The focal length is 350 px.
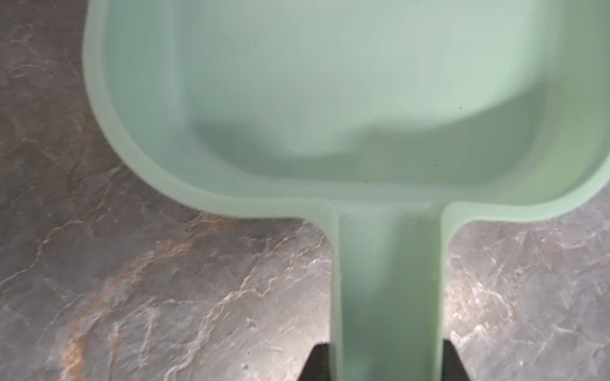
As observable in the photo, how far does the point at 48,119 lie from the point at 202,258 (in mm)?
76

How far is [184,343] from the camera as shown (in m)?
0.165

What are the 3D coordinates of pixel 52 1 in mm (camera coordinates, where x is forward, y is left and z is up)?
(152, 93, 68)

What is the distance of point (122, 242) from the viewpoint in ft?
0.528

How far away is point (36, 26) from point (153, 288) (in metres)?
0.104

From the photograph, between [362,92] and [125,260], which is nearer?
[362,92]

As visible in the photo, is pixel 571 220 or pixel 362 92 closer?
pixel 362 92

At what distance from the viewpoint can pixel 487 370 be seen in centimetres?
17.3

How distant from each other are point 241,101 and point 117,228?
79mm

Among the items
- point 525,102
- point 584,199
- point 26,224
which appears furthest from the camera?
point 26,224

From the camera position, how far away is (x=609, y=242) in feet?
0.559

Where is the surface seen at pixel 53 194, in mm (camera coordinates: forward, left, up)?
(159, 93, 0)

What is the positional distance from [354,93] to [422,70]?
0.079 feet

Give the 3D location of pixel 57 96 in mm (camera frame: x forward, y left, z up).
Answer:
(155, 92, 35)

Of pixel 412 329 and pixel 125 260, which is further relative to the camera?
pixel 125 260

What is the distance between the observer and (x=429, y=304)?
0.258 ft

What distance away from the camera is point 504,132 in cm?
11.0

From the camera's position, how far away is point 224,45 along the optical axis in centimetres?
11.8

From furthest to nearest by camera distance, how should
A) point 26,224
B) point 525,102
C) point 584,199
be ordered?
point 26,224, point 525,102, point 584,199

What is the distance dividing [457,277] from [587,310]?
82 millimetres

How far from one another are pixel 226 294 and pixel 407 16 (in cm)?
12.7

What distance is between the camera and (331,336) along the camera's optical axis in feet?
0.268

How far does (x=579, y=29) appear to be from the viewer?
0.098m
